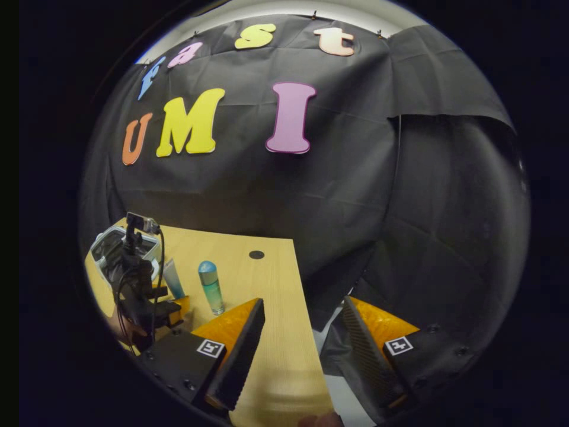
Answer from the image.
Q: the point at (255, 274) vs the point at (277, 187), which is further away
A: The point at (277, 187).
Q: Ranking the point at (205, 140) and the point at (218, 271) by distance from the camera, which comes out farther?
A: The point at (205, 140).
Q: what depth is the point at (206, 121) at
A: About 66.3cm.
Q: What depth does the camera see the point at (296, 196) at?
A: About 78.2cm.
Q: Checking: how far is the point at (214, 102) from my camera right now?
A: About 63.5cm.
Q: how far the point at (255, 274) from the point at (296, 196)
A: About 38.4cm.
Q: I'd like to know the distance between the point at (206, 121) and the point at (277, 187).
A: About 43.4cm.
